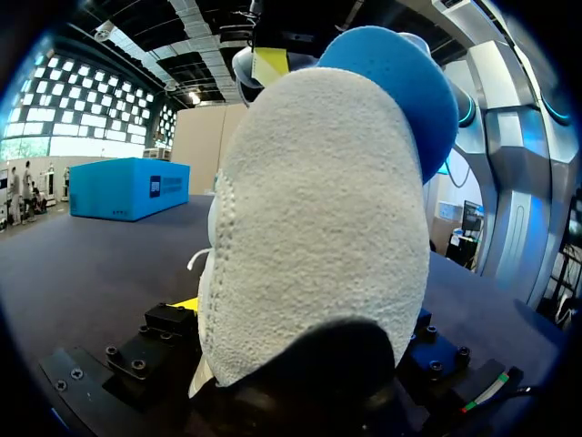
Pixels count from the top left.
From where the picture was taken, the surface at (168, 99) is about 483 cm away.
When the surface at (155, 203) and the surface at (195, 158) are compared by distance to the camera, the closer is the surface at (155, 203).
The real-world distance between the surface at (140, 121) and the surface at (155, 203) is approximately 692 cm.
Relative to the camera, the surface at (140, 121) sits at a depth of 431 cm.
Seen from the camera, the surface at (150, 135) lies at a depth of 477 cm.
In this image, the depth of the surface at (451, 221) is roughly 199 cm.
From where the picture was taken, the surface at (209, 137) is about 220 cm away.
